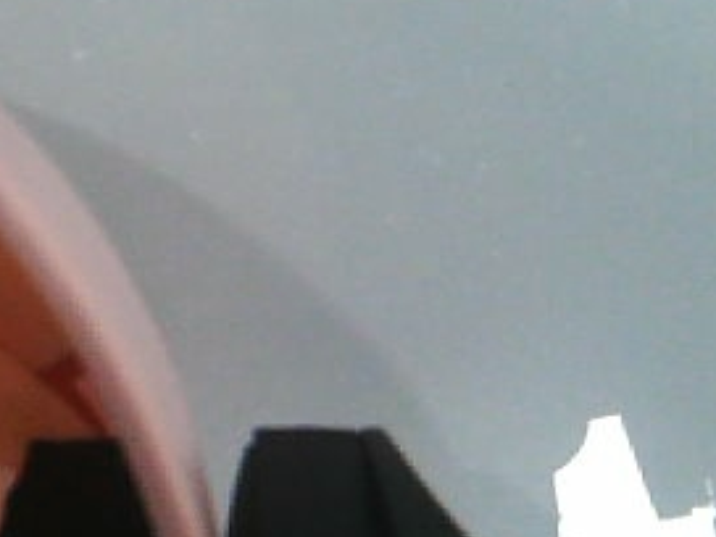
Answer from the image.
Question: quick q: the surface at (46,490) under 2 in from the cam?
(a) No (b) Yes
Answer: a

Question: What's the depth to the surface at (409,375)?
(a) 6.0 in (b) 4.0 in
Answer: a

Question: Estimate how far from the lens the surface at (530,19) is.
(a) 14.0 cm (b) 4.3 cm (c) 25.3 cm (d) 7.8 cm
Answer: a

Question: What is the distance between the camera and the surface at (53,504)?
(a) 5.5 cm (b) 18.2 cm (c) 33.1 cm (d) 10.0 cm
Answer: d

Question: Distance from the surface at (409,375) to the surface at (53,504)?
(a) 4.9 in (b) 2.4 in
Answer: b

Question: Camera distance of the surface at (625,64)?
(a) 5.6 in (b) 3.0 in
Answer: a

